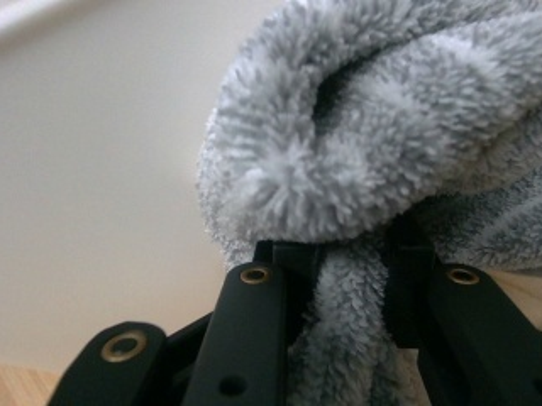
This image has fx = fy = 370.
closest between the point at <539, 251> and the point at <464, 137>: The point at <464, 137>.
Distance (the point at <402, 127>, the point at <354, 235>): 2.4 centimeters.
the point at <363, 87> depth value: 7.3 centimeters.
